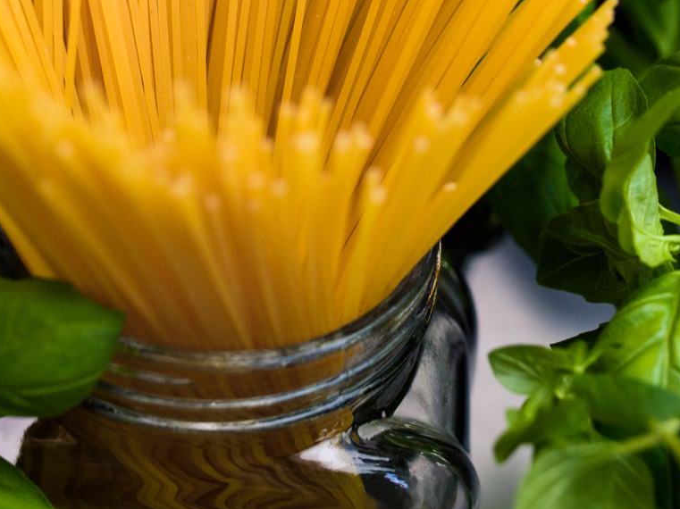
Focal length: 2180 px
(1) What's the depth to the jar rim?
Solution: 44.9 cm.
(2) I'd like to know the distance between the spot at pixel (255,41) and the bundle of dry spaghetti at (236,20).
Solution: 0.7 cm.
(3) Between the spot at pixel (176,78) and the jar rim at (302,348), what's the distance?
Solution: 8.1 cm.
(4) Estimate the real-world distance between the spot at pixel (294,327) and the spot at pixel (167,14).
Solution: 8.9 cm.
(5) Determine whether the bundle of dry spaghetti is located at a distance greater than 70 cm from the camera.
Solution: Nope.
